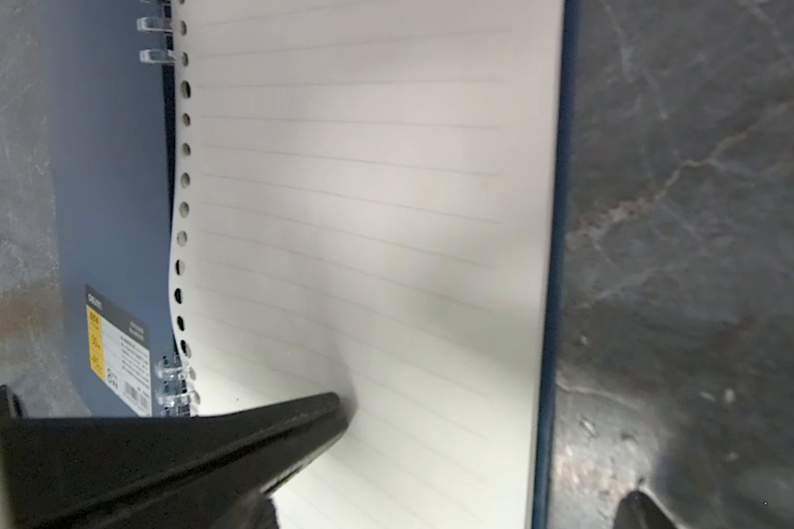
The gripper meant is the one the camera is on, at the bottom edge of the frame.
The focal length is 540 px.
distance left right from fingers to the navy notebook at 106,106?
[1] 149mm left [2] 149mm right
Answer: 1
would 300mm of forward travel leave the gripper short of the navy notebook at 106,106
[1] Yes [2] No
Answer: 2
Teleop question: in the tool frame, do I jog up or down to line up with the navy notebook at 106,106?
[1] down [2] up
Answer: 2
